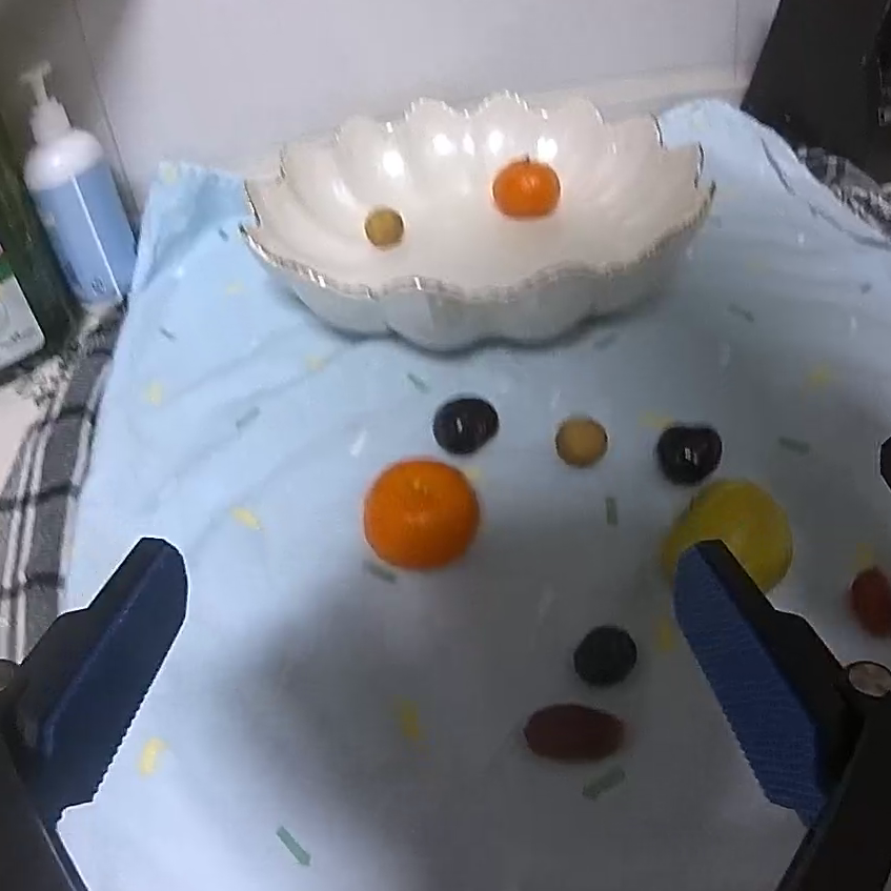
<question>Is the white scalloped bowl near (444,180) farther from the camera or closer to it than the cloth near (321,821)? Answer in JSON.</question>
<answer>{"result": "farther"}</answer>
<question>Is the width of the small orange fruit near (421,507) over 9 centimeters? Answer in JSON.</question>
<answer>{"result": false}</answer>
<question>Vertical direction only, in the image: which way is the white scalloped bowl near (444,180) from the small orange fruit near (421,507), up or down? Answer in JSON.</question>
<answer>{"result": "up"}</answer>
